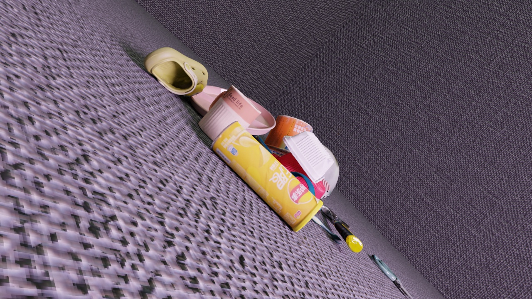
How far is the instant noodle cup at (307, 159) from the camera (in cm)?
96.5
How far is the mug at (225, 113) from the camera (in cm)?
79.3
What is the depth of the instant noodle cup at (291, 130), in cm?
121.0
